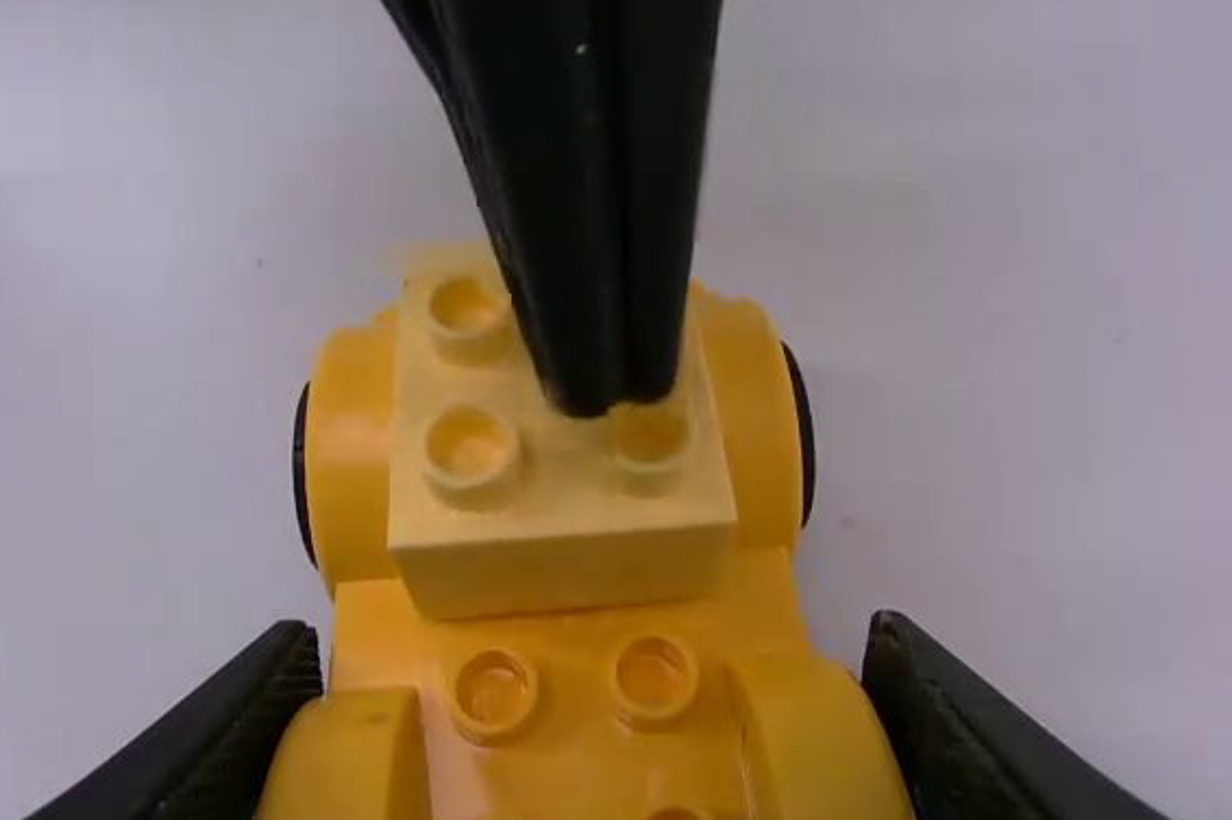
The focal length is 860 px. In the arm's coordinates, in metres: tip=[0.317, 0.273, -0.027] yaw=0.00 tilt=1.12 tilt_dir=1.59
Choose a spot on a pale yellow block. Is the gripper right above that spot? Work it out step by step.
Pale yellow block: pixel (562, 562)
Where the gripper would land: (590, 668)
Offset right in the picture ≈ -0.002 m
Offset up in the picture ≈ 0.004 m
Picture right, in the arm's axes = (cos(yaw), sin(yaw)) = (cos(0.00), sin(0.00)) = (1.000, 0.000)
Picture up, in the arm's axes = (-sin(yaw), cos(yaw)) = (0.000, 1.000)
Move = offset right × picture right + offset up × picture up = -0.002 × (1.000, 0.000) + 0.004 × (0.000, 1.000) = (-0.002, 0.004) m
Target = tip + move = (0.317, 0.273) + (-0.002, 0.004) = (0.315, 0.277) m
Distance to move = √((-0.002)² + 0.004²) = 0.004 m
Lined up (within 0.02 m)? 0.004 < 0.02, so yes
